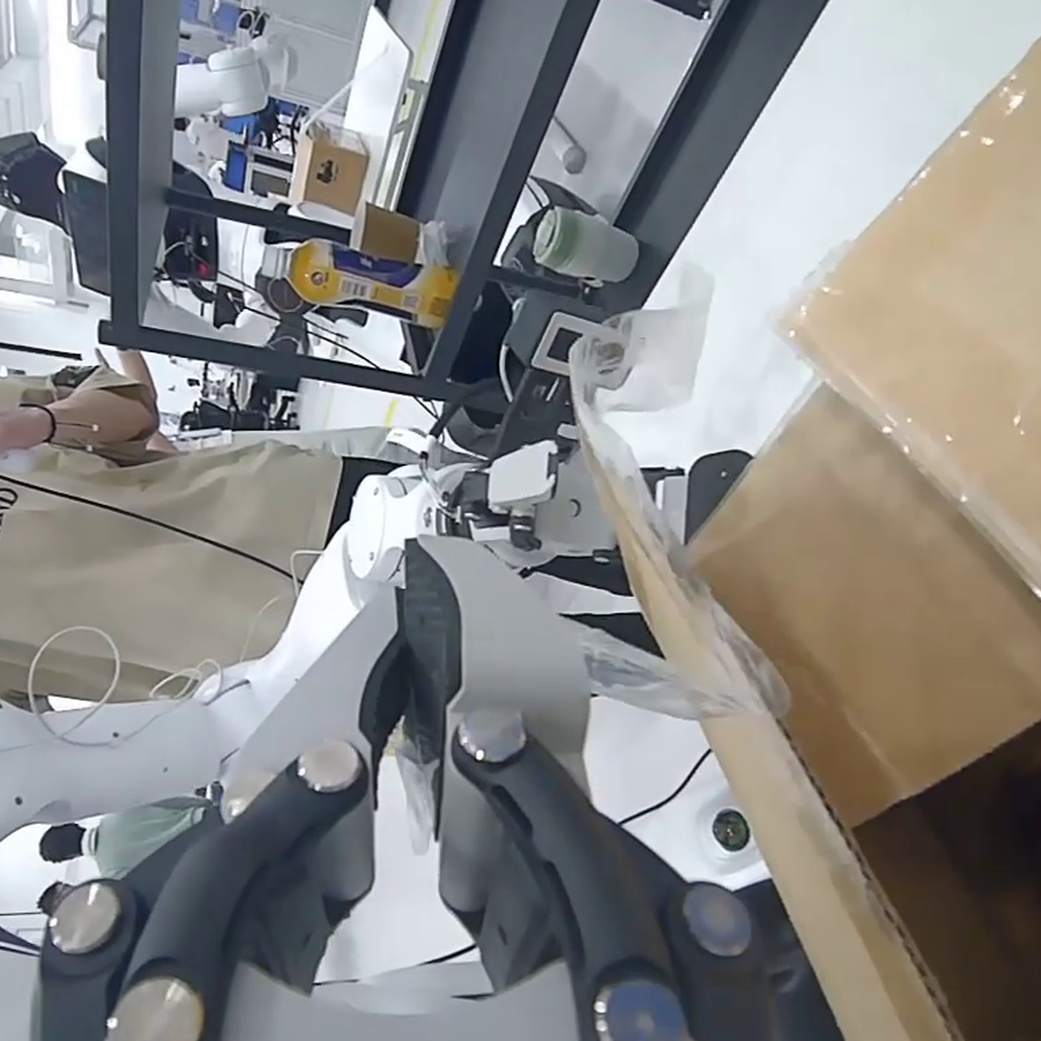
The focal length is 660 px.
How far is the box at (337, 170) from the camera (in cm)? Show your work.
True size ≈ 18.8 cm
Edge pixels: (294, 162), (365, 175)
Size in the image = √((365 − 294)² + (175 − 162)²) = 72 px
Depth = focal length × true size / size in the image = 660 × 18.8 / 72 = 172.3 cm
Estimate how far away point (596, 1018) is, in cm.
6.1
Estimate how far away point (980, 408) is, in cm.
16.3
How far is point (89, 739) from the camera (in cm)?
48.8
